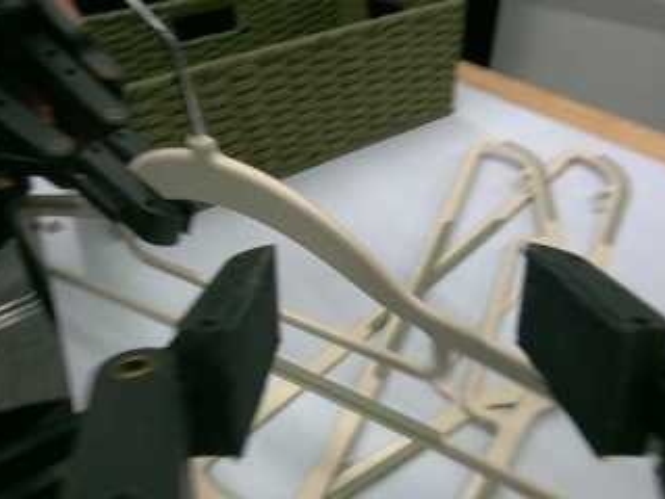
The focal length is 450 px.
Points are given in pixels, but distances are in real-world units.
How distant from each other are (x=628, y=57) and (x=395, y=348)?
1.481 meters

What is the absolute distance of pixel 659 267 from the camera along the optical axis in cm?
30.0

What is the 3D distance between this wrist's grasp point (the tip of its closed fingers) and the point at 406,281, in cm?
21.1

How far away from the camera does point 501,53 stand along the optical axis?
1.689 meters

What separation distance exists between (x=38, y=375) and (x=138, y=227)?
1.143 m

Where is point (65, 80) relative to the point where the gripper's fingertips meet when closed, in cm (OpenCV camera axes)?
(-11.6, -7.0, 6.4)

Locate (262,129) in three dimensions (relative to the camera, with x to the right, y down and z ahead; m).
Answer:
(-0.060, -0.105, 0.402)

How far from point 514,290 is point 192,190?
23.1cm

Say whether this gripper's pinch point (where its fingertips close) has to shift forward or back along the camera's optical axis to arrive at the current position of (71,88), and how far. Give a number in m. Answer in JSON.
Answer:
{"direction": "forward", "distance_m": 0.064}

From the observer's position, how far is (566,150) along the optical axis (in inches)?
16.15

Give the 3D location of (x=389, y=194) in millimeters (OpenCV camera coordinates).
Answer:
(52, -49, 401)

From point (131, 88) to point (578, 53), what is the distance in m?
1.546

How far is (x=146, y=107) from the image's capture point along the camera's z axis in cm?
34.6

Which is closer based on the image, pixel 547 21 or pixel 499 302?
pixel 499 302

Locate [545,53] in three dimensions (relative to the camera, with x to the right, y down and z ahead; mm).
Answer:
(748, -690, 1531)

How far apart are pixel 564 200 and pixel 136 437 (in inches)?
15.13

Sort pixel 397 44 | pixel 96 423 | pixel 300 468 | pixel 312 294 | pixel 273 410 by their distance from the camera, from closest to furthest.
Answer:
pixel 96 423 → pixel 300 468 → pixel 273 410 → pixel 312 294 → pixel 397 44

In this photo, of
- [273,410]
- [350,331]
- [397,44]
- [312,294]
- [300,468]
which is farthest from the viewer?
[397,44]

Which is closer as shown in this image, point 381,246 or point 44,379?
point 381,246

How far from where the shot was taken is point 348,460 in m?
0.229

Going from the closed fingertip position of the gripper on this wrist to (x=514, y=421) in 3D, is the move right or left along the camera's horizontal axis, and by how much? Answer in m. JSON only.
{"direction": "right", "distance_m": 0.079}

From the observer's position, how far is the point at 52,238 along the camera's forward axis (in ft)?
1.332

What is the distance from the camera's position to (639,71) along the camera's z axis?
50.79 inches

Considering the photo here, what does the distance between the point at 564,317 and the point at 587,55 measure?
5.465 feet

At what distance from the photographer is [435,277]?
1.035 ft

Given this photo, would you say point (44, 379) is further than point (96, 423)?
Yes

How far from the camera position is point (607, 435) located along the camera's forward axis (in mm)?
73
